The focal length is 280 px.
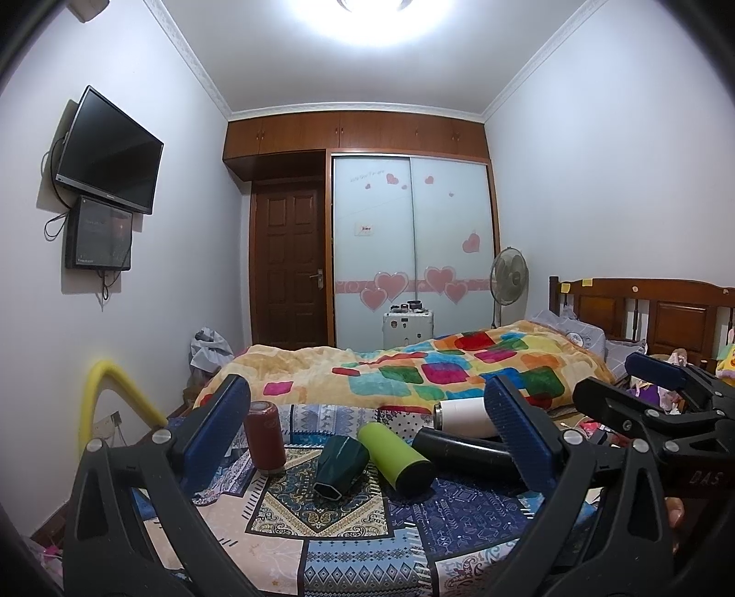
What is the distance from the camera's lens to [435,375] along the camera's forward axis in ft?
3.092

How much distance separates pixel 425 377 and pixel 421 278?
1.531 metres

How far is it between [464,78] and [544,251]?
1.558 m

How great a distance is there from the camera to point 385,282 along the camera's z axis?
2366 millimetres

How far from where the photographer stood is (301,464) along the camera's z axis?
1.379ft

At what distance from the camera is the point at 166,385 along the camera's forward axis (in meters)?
1.328

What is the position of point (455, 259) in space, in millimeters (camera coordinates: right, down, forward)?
(754, -319, 2382)

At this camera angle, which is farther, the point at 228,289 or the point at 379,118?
the point at 228,289

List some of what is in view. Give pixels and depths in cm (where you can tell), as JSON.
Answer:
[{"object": "red cup", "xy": [265, 436], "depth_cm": 36.8}, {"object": "lime green cup", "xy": [394, 459], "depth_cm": 35.2}, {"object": "dark green faceted cup", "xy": [341, 465], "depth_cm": 34.2}, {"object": "yellow padded rail", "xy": [136, 392], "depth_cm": 100.7}, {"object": "patterned cloth", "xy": [348, 541]}, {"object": "bright patchwork blanket", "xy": [459, 367], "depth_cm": 100.5}]

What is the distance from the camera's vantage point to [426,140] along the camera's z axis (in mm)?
2301

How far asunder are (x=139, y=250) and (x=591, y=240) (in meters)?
2.538

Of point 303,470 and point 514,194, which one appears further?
point 514,194

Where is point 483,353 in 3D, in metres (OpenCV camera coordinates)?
(0.490, 0.244, 1.123)

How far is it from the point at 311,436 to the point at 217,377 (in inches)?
16.37

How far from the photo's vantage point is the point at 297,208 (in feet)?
9.391

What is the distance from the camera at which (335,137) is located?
2.239 m

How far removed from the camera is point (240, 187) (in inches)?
106.46

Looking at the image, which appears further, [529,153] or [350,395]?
[529,153]
